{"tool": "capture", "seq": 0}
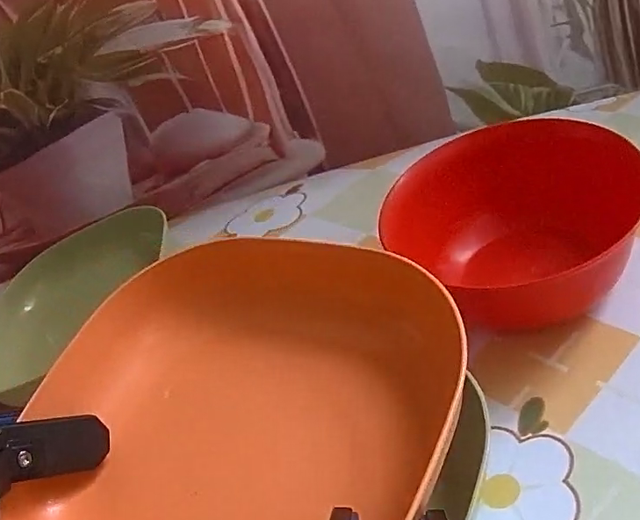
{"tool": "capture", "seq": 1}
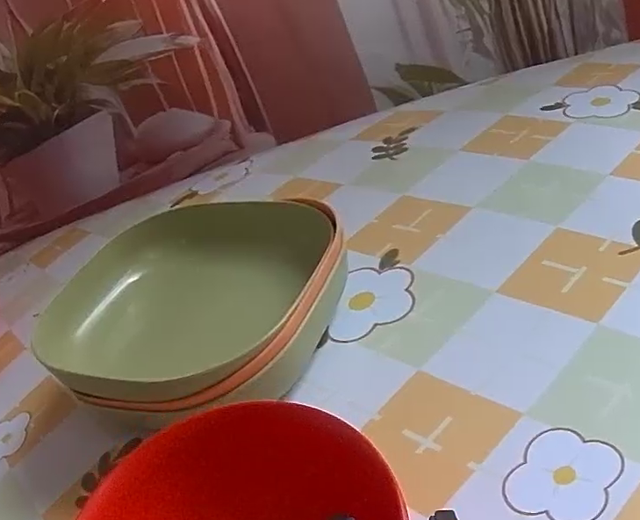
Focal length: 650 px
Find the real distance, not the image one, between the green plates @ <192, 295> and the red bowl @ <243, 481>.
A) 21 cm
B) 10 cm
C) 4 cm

A

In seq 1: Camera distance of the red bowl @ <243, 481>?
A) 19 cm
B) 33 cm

A

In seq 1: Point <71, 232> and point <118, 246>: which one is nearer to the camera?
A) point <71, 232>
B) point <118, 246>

B

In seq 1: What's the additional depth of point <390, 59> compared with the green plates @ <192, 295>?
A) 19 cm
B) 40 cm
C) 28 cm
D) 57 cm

C

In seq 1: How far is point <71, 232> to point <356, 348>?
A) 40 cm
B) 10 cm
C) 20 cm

A

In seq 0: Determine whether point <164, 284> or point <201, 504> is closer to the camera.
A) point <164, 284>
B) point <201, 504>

B

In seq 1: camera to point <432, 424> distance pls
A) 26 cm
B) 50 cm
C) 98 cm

A

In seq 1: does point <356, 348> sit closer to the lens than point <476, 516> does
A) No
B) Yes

A

